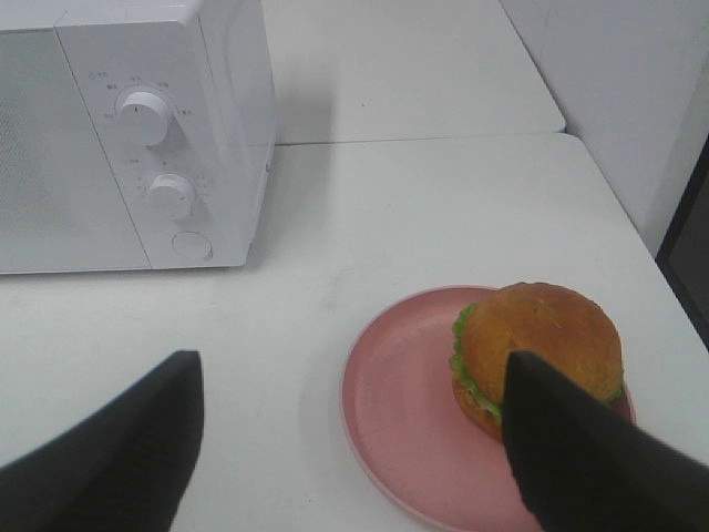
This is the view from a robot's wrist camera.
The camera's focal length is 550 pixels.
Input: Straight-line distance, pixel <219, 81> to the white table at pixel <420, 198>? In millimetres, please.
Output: 267 mm
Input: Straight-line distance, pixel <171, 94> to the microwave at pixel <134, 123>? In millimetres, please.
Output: 35 mm
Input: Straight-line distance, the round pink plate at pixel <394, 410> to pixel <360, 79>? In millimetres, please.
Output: 587 mm
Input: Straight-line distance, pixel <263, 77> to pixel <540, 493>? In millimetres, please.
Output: 615 mm
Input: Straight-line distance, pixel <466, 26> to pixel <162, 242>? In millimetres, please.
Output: 733 mm
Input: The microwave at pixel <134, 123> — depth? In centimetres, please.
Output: 41.9 cm or so.
